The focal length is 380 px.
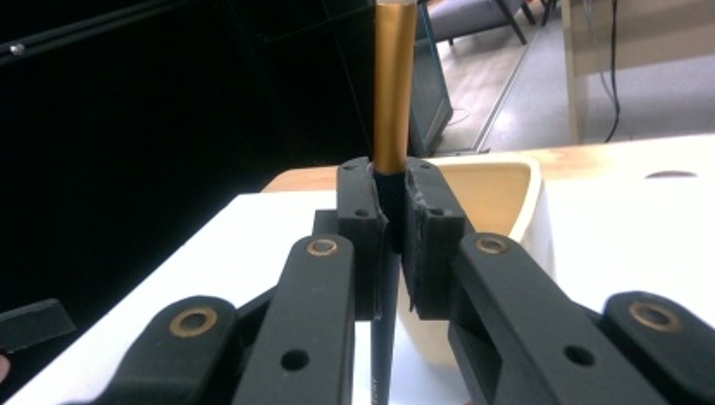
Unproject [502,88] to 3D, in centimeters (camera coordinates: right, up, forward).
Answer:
(92.7, 72.8, 238.9)

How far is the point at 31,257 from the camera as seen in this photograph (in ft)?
2.96

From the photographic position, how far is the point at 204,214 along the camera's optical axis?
1.30 meters

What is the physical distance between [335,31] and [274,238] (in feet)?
3.25

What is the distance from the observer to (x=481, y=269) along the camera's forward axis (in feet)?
0.22

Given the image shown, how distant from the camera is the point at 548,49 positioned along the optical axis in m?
2.66

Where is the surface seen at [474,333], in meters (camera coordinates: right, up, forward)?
(0.024, -0.027, 0.076)

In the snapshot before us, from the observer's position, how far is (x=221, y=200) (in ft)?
4.47

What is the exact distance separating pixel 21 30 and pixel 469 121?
1925 millimetres

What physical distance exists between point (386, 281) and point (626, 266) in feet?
0.78

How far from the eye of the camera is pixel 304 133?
1.56 metres

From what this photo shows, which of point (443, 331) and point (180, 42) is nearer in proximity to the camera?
point (443, 331)

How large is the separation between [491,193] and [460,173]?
0.02m

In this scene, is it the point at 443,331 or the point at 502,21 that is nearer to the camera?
the point at 443,331

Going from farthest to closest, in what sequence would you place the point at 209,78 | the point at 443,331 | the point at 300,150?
the point at 300,150 > the point at 209,78 > the point at 443,331

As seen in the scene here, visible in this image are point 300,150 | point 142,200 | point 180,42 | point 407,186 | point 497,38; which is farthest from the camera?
point 497,38

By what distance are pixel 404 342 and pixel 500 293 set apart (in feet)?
0.75

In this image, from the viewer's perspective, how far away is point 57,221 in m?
0.95

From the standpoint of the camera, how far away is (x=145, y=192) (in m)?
1.13

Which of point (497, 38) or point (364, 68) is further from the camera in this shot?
point (497, 38)

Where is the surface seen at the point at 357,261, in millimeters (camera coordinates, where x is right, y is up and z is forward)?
(0, -13, 83)

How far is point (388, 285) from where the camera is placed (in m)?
0.10

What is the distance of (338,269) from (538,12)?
13.595 ft
